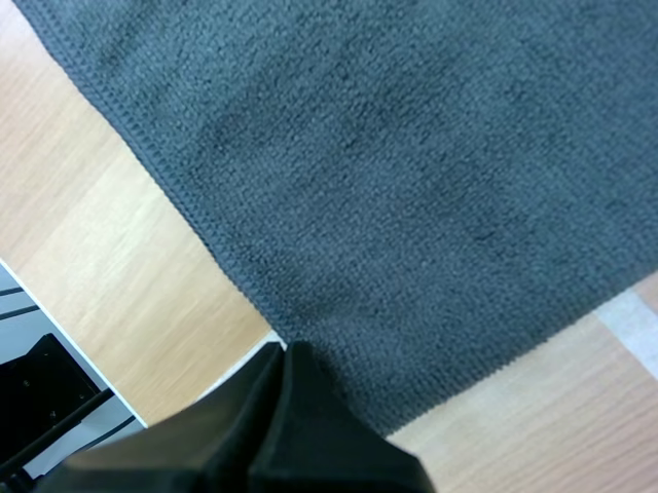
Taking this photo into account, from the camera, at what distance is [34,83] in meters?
0.136

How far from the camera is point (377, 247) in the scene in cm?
11.1

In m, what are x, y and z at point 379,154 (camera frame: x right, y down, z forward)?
(0.013, -0.026, 0.109)

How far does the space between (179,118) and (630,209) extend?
0.126m

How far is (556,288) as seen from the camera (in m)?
0.102

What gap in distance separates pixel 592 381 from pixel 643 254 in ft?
0.131

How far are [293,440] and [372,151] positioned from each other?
0.077 metres

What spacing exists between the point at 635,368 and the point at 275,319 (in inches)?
4.07

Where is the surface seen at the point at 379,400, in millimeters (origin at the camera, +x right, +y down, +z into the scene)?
(13, 42, 110)

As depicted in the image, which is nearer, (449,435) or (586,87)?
(586,87)

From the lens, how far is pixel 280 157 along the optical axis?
11.4 centimetres

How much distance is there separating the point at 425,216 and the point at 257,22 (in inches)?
2.84

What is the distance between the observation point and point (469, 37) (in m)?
0.102

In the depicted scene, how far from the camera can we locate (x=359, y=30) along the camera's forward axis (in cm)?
10.6

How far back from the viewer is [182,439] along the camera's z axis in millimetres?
57

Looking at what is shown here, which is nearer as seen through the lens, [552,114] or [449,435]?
[552,114]

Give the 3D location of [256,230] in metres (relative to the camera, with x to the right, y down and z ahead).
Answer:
(-0.023, -0.006, 0.118)

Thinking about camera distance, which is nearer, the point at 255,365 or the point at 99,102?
the point at 255,365

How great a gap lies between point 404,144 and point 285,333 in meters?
0.063

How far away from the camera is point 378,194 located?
0.110 metres

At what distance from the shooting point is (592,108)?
0.325ft
